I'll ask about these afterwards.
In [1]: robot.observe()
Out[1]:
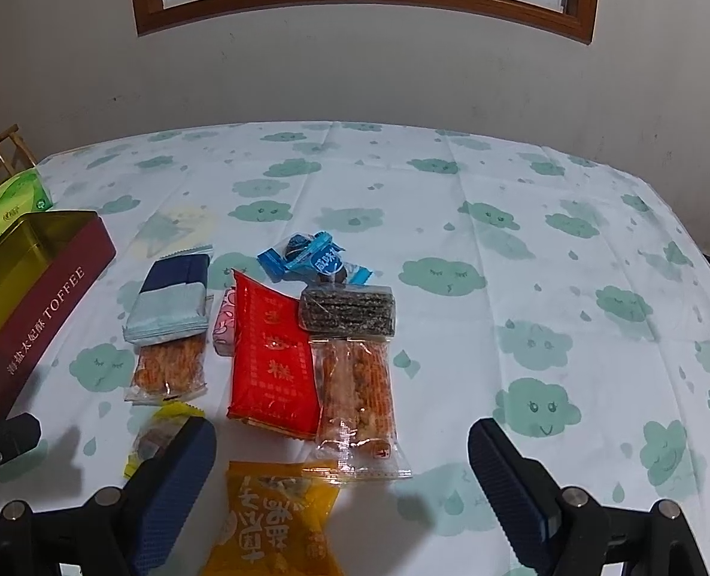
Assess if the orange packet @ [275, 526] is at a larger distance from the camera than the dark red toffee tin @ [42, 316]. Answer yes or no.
No.
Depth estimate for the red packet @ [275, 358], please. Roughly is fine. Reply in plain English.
It's roughly 20 centimeters from the lens.
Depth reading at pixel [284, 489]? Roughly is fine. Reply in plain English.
Its depth is about 15 centimeters.
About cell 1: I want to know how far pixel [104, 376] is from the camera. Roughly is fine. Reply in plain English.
Somewhere near 22 centimeters.
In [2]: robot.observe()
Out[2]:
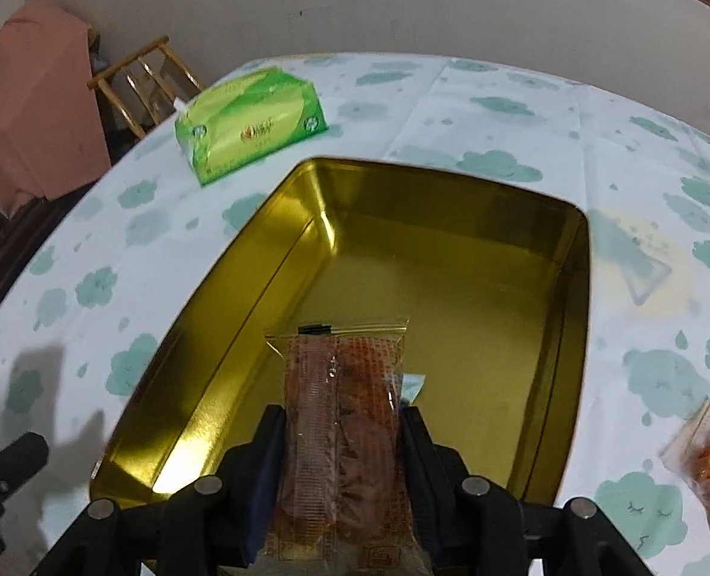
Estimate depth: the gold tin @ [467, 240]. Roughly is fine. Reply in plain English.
That's 22 centimeters.
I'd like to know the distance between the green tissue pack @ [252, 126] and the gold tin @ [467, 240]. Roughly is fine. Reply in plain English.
Estimated: 21 centimeters.
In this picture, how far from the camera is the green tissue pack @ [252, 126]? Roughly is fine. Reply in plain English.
I'd estimate 30 centimeters.
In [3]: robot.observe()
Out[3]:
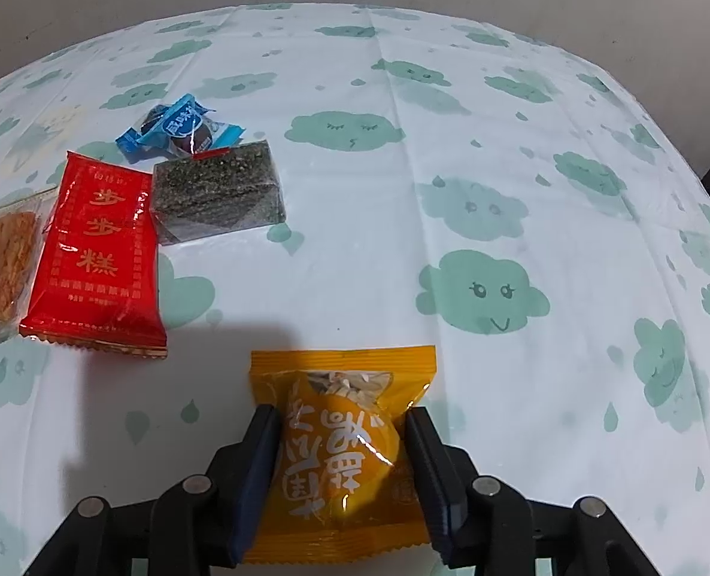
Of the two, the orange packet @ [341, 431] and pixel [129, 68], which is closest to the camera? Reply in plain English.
The orange packet @ [341, 431] is closer.
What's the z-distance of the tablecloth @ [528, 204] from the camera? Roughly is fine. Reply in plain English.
It's about 20 centimeters away.
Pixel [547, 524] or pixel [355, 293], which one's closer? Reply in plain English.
Pixel [547, 524], I think.
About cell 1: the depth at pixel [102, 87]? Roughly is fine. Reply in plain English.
It's roughly 106 centimeters from the lens.
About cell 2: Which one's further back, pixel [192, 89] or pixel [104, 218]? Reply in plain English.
The more distant is pixel [192, 89].
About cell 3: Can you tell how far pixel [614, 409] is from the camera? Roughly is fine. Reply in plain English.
The depth is 13 centimeters.
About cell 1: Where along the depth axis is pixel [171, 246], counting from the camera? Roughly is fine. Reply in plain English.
Depth: 33 centimeters.
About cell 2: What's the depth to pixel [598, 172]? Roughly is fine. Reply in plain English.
It's 25 centimeters away.
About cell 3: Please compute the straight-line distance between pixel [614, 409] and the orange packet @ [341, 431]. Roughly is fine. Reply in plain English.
Around 13 centimeters.
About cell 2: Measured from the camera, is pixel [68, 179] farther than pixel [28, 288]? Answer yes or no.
Yes.
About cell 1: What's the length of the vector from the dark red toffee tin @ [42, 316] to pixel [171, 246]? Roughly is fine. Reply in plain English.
Looks like 14 centimeters.
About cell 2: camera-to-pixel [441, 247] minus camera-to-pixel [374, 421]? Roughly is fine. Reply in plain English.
Just about 12 centimeters.
